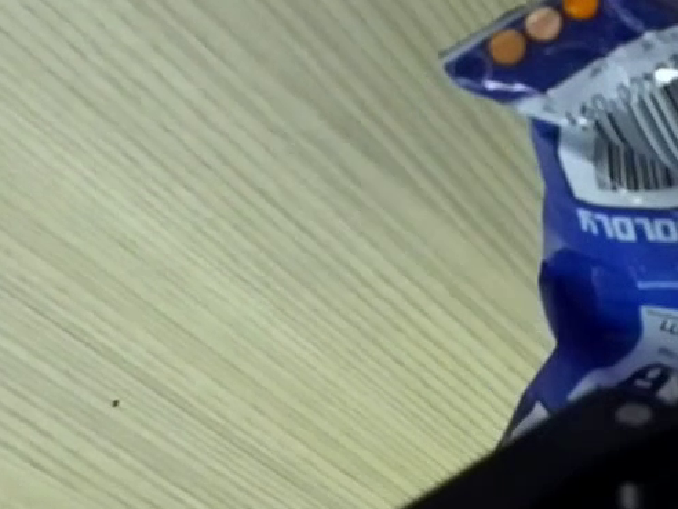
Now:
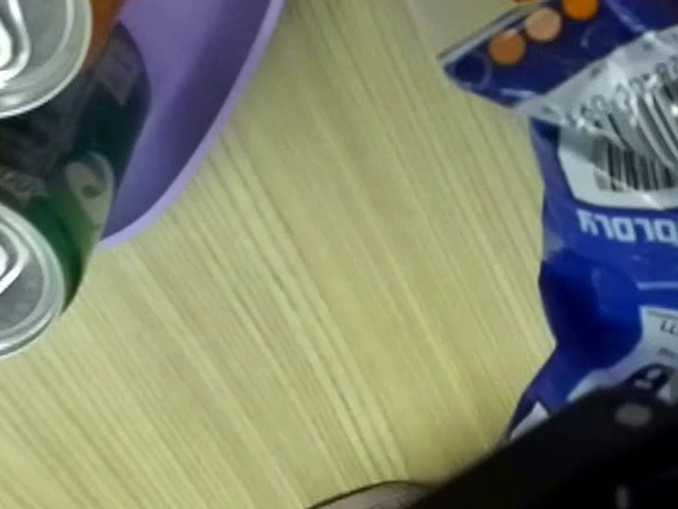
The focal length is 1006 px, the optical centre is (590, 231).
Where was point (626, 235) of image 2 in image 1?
moved
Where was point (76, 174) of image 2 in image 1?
out of view
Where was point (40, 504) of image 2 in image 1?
[496, 307]
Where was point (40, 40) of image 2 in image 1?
out of view
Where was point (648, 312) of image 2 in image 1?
moved
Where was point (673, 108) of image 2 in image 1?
moved
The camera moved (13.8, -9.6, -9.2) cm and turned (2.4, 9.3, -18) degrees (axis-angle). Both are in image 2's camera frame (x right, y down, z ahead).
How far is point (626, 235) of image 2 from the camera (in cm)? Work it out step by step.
Match in image 1: it moved, so can't triangulate
Estimated depth ≈ 16.0 cm
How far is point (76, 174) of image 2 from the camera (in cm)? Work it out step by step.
Match in image 1: out of view, so can't triangulate
Estimated depth ≈ 25.3 cm
